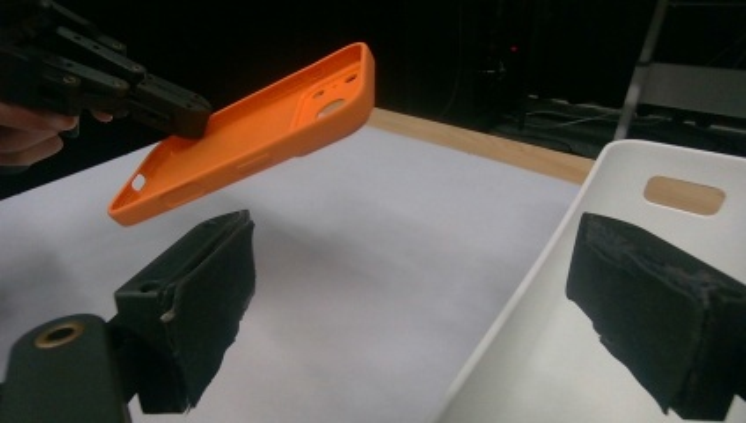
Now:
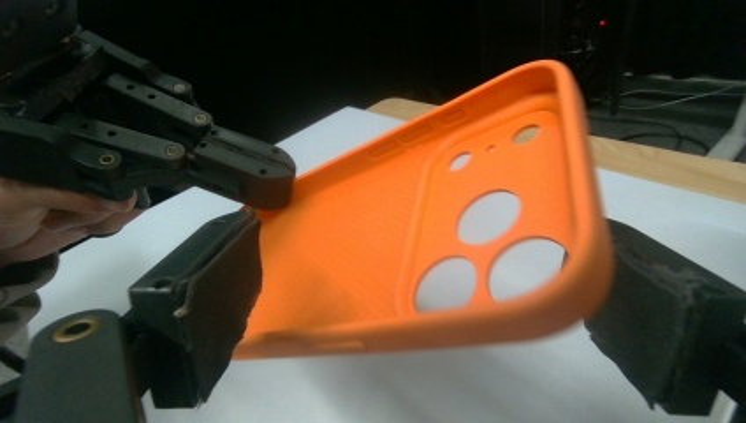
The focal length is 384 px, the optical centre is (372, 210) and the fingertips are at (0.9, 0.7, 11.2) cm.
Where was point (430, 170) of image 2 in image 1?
[302, 101]
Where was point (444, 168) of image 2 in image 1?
[310, 99]
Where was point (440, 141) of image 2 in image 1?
[309, 87]
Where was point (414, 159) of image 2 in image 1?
[294, 97]
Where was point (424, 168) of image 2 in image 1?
[299, 100]
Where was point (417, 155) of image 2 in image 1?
[296, 95]
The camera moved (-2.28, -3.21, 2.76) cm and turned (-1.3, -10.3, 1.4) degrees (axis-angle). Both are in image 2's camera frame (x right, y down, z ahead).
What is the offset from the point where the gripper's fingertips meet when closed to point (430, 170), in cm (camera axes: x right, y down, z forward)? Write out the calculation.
Match in image 1: (302, 101)
Lens distortion: small
With the camera's turn undone = (302, 101) rotated by (1.3, 10.3, -1.4) degrees = (369, 94)
Shift in y = 94 - 170 = -76 px
Pixels from centre = 94 - 210 = -116 px
Depth = (focal length * move down - pixels from centre * move ahead) / shift = (384 * (-3.21) - (-116) * 2.76) / (-76) = (-1232.64 - (-320.16)) / (-76) = -912.48 / (-76) = 12.0 cm
Right of the camera = (x - centre x) * depth / focal length = (430 - 372) * 12.0 / 384 = 1.8 cm
Down from the camera = (y - centre y) * depth / focal length = (170 - 210) * 12.0 / 384 = -1.2 cm
From the fingertips = (right, down, depth) - fingertips = (1.8, -1.2, 12.0) - (0.9, 0.7, 11.2) = (0.9, -1.9, 0.8) cm
Between the fingers? maybe
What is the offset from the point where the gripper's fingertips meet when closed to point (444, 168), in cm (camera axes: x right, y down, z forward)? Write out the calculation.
Match in image 1: (310, 99)
Lens distortion: small
With the camera's turn undone = (310, 99) rotated by (1.3, 10.3, -1.4) degrees = (377, 92)
Shift in y = 92 - 168 = -76 px
Pixels from centre = 92 - 210 = -118 px
Depth = (focal length * move down - pixels from centre * move ahead) / shift = (384 * (-3.21) - (-118) * 2.76) / (-76) = (-1232.64 - (-325.68)) / (-76) = -906.96 / (-76) = 11.9 cm
Right of the camera = (x - centre x) * depth / focal length = (444 - 372) * 11.9 / 384 = 2.2 cm
Down from the camera = (y - centre y) * depth / focal length = (168 - 210) * 11.9 / 384 = -1.3 cm
From the fingertips = (right, down, depth) - fingertips = (2.2, -1.3, 11.9) - (0.9, 0.7, 11.2) = (1.3, -2.0, 0.7) cm
Between the fingers? maybe
